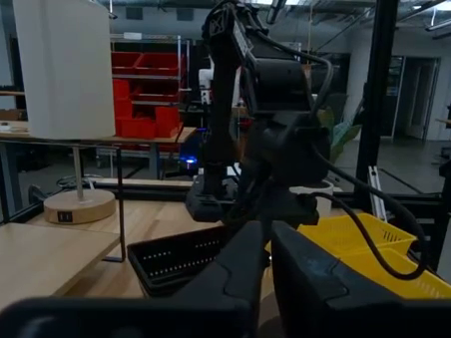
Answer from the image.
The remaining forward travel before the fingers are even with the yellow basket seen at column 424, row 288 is 23.9 cm.
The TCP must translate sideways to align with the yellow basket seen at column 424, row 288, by 21.9 cm right.
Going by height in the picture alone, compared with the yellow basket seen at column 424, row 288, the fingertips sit higher.
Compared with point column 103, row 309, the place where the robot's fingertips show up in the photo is higher.
